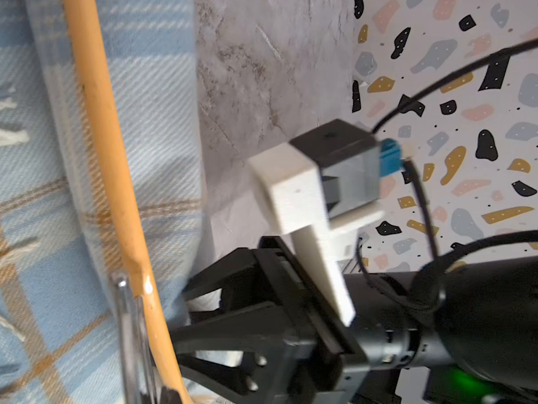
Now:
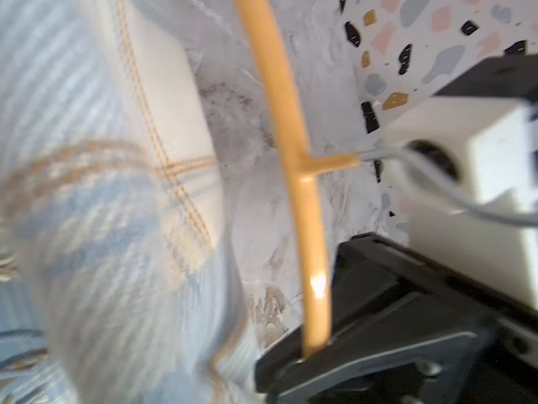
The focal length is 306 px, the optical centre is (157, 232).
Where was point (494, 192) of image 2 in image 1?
moved
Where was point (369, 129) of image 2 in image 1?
[353, 111]
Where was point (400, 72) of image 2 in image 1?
[393, 56]
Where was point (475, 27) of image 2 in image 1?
[473, 23]
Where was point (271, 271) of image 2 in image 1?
hidden
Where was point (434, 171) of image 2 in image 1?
moved
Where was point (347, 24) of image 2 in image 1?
out of view
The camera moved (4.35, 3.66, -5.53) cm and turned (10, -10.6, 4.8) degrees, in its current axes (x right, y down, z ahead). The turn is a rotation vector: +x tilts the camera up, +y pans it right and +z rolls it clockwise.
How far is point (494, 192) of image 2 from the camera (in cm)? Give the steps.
Match in image 1: it moved, so can't triangulate
Depth by eye: about 9.9 cm
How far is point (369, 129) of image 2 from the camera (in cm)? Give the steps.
Match in image 1: (353, 111)
Lens distortion: small, but non-square pixels can throw off triangulation
Depth by eye: about 60.8 cm
